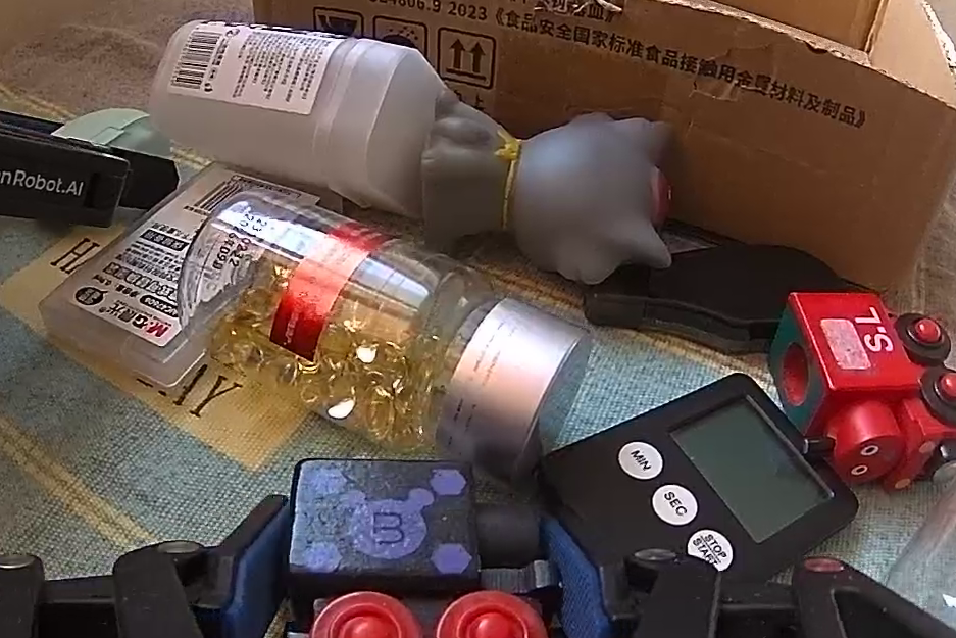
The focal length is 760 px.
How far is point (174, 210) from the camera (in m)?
0.237
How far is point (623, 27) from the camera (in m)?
0.210
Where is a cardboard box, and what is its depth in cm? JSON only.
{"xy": [804, 76], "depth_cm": 19.3}
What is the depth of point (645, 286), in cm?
21.3
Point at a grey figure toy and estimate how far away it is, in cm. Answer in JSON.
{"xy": [584, 195], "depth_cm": 20.5}
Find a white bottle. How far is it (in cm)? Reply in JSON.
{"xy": [283, 103], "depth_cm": 20.8}
